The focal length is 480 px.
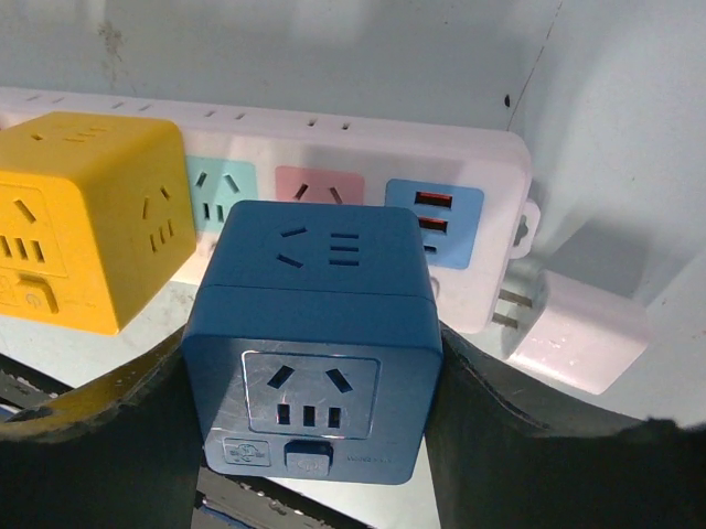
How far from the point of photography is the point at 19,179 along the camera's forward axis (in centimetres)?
12.7

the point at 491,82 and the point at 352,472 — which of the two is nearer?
the point at 352,472

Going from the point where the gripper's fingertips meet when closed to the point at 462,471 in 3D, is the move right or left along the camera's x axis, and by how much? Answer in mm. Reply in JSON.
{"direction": "right", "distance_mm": 35}

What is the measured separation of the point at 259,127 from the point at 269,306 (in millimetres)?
93

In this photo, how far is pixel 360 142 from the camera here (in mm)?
167

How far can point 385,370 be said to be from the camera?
0.10 m

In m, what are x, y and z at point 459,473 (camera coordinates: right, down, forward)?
(0.022, 0.043, 0.099)

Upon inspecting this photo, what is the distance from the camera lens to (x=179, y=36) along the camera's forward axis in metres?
0.18

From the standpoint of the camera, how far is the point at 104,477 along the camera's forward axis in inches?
2.75

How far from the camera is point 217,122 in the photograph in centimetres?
17.5

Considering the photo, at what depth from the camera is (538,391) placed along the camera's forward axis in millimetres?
88

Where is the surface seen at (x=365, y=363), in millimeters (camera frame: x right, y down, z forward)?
(3, 21, 102)

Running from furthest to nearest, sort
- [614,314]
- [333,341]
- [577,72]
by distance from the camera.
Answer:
[614,314], [577,72], [333,341]

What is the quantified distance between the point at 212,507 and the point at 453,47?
1.292ft

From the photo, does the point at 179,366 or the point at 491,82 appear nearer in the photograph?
the point at 179,366

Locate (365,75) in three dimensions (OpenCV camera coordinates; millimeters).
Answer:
(5, -72, 181)

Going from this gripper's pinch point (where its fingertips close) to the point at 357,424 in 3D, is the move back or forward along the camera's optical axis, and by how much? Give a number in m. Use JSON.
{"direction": "back", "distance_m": 0.033}

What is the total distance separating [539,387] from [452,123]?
0.12 meters

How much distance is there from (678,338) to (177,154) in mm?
227

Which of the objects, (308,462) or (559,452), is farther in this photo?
(308,462)

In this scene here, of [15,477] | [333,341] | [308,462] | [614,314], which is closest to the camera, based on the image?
[15,477]

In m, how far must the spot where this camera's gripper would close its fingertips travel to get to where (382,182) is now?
0.06

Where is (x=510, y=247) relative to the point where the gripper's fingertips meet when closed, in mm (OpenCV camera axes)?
(70, -24, 29)

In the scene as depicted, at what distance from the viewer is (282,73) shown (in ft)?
0.61

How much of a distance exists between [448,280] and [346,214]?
0.224 ft

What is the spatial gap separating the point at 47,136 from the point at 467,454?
15.9 cm

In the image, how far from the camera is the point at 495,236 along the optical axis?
0.575 feet
